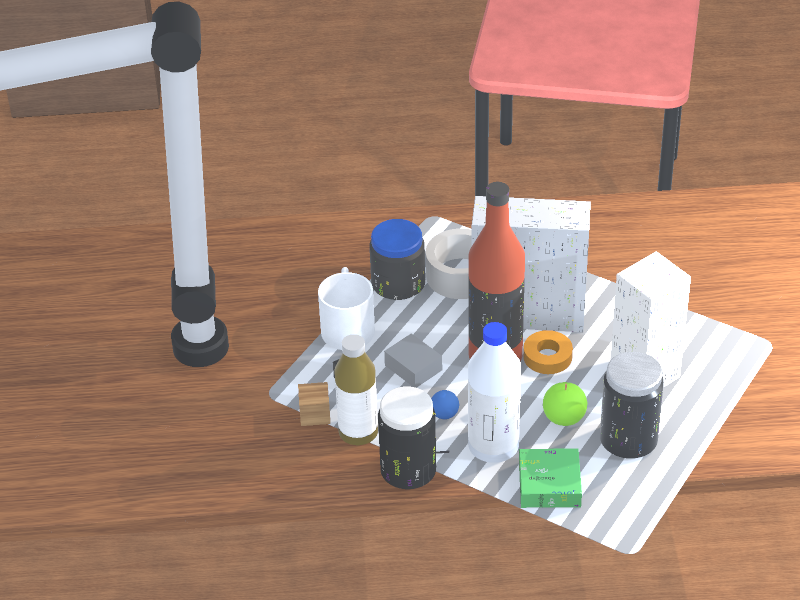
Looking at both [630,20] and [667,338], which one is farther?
[630,20]

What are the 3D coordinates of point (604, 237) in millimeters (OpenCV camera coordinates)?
(308, -94, 2820)

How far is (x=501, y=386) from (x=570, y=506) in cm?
18.5

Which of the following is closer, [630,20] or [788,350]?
[788,350]

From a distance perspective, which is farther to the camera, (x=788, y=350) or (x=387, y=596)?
(x=387, y=596)

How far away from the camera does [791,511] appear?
3.493 metres

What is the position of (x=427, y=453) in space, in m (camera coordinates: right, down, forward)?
(0.036, 0.198, 2.420)

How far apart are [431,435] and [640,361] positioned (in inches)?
11.39

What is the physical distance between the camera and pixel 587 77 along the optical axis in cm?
373.4

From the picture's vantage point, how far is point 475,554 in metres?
3.437

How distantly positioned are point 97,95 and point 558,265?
2.096 meters

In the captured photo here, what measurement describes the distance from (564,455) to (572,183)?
1.824m

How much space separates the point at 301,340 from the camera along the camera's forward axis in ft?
8.768

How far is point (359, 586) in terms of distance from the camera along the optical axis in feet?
11.120

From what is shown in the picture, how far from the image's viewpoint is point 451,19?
4.700 metres

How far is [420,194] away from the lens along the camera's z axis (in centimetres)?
419.9

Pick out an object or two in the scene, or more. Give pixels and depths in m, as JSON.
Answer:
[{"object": "ball", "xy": [445, 404], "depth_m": 2.524}]

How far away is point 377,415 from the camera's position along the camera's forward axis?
2517mm
